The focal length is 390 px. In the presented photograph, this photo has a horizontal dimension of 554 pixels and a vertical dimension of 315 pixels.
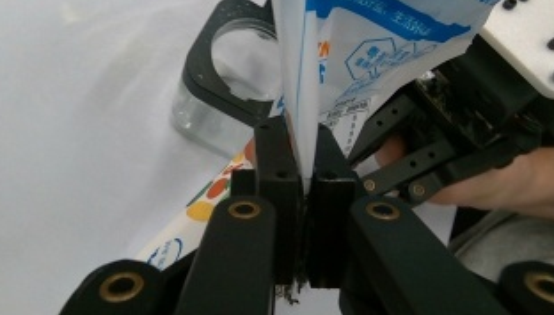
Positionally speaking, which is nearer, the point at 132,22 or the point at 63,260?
the point at 63,260

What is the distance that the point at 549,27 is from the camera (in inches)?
5.45

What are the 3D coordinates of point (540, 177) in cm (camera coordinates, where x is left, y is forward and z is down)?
(-17.1, 26.2, 1.2)

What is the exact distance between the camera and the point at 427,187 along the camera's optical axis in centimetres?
18.5

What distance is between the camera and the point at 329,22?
9.5 centimetres

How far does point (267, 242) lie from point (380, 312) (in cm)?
2.6

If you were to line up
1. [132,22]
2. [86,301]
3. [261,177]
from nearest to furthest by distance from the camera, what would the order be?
[86,301] < [261,177] < [132,22]

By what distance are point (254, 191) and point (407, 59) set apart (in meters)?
0.059

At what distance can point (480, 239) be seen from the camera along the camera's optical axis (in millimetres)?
365

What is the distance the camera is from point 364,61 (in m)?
0.107

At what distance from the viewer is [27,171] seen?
0.237m

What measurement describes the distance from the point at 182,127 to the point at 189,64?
0.258 feet

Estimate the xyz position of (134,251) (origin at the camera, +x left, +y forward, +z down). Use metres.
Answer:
(0.093, 0.246, 0.061)

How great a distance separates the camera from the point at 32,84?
0.254m

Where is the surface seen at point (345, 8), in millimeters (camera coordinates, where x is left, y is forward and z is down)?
(-16, 92, -36)

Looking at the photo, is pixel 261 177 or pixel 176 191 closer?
pixel 261 177

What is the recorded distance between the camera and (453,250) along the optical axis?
37.0 cm

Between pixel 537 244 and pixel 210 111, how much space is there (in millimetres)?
311

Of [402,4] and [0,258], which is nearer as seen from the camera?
[402,4]

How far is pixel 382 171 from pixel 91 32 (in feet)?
0.776

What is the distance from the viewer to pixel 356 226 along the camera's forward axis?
7.2 centimetres

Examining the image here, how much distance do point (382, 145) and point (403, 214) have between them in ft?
0.486

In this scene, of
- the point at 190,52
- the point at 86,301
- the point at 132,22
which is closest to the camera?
the point at 86,301
